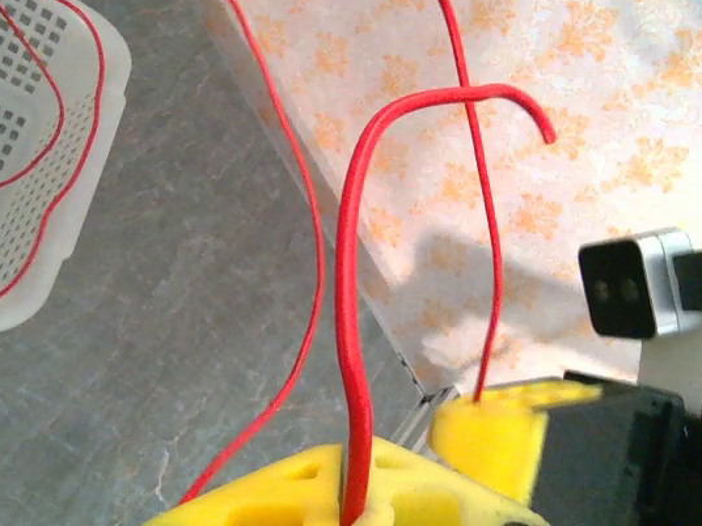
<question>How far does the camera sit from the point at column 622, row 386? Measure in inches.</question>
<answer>Estimated at 7.6 inches.</answer>
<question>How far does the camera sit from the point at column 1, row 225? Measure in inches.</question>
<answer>Estimated at 14.9 inches.</answer>
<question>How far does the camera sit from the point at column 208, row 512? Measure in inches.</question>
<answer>Estimated at 2.6 inches.</answer>
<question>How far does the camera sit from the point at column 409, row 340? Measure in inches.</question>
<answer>Estimated at 29.2 inches.</answer>
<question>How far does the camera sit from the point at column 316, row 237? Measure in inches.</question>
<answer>Estimated at 24.9 inches.</answer>
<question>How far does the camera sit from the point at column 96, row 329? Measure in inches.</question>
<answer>Estimated at 16.5 inches.</answer>
